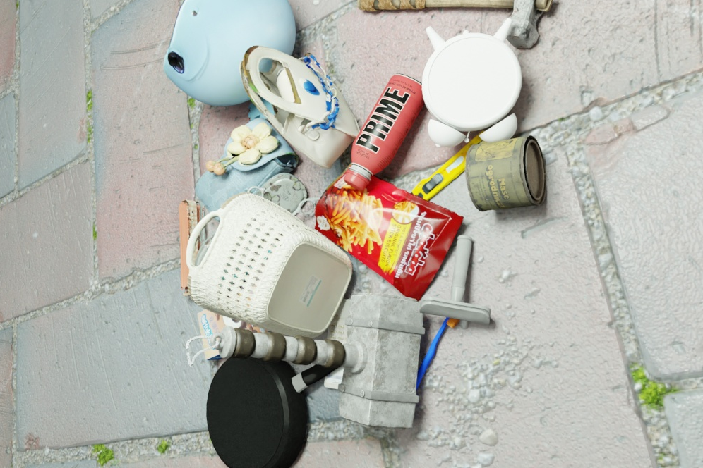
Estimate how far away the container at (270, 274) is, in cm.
94.6
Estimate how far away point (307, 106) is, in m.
0.950
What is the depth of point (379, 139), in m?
0.924
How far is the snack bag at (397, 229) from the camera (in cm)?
95.9
